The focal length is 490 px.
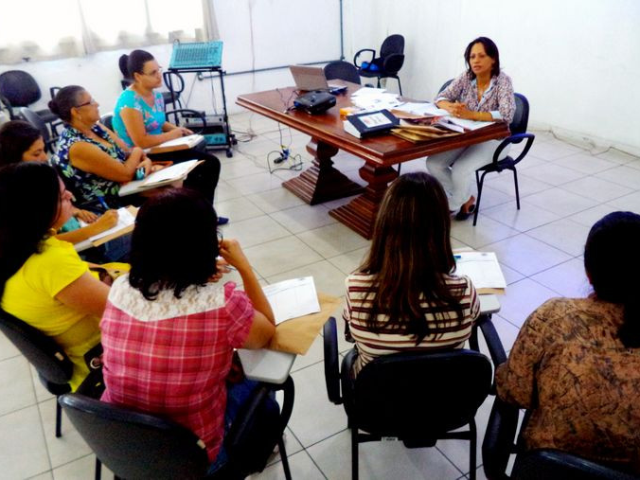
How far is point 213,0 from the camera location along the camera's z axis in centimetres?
586

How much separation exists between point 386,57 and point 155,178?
4130 millimetres

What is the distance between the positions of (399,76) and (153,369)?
630 centimetres

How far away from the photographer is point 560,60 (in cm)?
488

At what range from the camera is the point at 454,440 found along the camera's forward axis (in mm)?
1832

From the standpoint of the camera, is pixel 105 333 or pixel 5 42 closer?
pixel 105 333

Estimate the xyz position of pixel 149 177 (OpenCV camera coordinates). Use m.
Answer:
(-0.93, -0.34, 2.69)

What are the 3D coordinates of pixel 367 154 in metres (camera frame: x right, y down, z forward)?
(0.27, -0.48, 2.73)

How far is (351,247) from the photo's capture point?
10.4ft

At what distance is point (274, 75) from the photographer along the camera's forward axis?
21.8ft

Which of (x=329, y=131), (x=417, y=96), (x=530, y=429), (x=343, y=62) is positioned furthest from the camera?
(x=417, y=96)

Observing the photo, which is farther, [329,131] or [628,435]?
[329,131]

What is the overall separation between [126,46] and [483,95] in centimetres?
422

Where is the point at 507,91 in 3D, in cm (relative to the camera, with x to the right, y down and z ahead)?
(124, -98, 319)

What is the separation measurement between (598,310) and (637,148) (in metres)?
4.29

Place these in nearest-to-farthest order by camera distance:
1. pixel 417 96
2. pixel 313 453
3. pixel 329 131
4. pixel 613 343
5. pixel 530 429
pixel 613 343
pixel 530 429
pixel 313 453
pixel 329 131
pixel 417 96

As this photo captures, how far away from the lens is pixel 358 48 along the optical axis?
7094 mm

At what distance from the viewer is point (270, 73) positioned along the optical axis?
21.6ft

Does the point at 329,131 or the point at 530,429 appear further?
the point at 329,131

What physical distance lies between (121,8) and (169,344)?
17.8ft

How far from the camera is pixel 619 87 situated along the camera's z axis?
4.49 meters

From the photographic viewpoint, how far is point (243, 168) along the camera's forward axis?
458 centimetres

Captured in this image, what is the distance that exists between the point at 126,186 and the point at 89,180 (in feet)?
0.60
